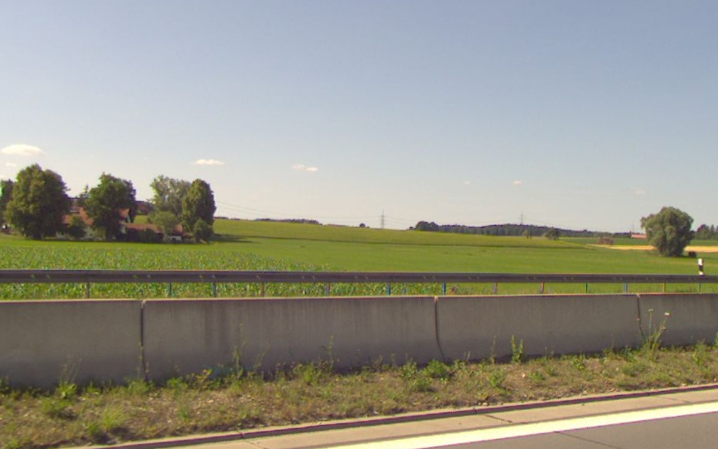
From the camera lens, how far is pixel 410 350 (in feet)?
30.2

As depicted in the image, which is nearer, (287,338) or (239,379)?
(239,379)

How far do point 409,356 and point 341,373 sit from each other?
3.76 feet

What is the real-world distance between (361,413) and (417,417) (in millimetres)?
501

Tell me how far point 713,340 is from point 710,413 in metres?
4.32

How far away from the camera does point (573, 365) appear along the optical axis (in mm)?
9507

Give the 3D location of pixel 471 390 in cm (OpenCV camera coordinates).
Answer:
(112, 160, 817)

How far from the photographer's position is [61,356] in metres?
7.28

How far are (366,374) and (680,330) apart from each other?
228 inches

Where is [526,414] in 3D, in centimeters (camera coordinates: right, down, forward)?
(151, 166, 739)

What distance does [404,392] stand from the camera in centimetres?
786

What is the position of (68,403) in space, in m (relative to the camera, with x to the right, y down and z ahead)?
(-2.42, 1.44, 6.68)

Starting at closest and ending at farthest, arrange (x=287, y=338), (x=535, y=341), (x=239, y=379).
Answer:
1. (x=239, y=379)
2. (x=287, y=338)
3. (x=535, y=341)

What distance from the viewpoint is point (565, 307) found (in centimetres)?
1075

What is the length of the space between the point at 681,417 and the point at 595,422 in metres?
0.93

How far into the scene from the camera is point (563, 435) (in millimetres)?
6686

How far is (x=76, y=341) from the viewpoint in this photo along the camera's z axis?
7374mm

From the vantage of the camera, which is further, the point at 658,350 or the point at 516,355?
the point at 658,350

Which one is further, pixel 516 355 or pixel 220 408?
pixel 516 355

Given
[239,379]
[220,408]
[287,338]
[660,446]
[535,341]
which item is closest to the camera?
[660,446]

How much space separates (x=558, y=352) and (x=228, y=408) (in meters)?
4.71

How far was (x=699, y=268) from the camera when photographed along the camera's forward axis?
30500mm

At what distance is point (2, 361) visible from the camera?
697 centimetres
